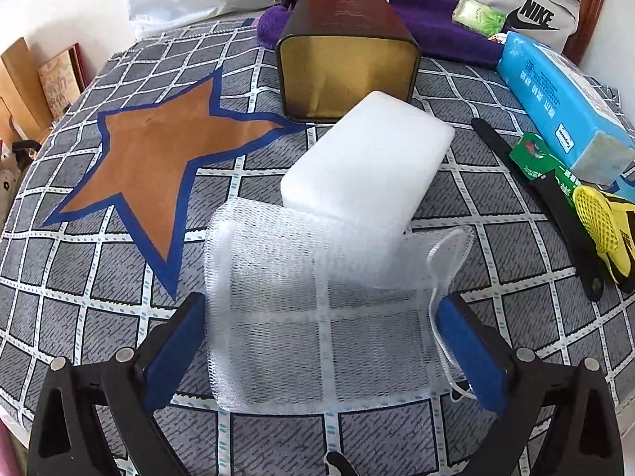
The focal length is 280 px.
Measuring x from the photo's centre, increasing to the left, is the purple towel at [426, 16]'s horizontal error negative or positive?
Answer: negative
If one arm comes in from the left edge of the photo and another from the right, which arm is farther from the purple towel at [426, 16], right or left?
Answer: left
